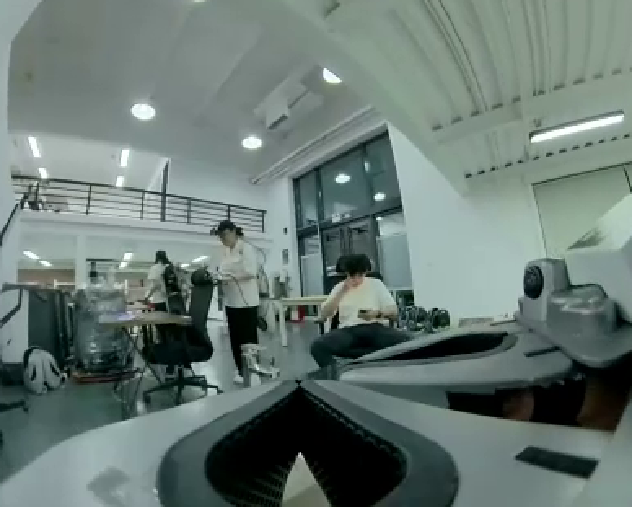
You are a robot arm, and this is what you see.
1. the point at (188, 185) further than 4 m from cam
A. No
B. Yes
B
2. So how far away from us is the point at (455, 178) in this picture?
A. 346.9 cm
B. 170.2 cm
A
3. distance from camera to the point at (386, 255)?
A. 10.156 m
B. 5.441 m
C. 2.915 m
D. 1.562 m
B
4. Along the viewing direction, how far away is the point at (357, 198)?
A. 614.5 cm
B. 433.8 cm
A
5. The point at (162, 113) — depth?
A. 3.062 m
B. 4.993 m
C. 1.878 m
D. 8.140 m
B
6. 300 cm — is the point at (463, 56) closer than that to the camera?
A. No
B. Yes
B
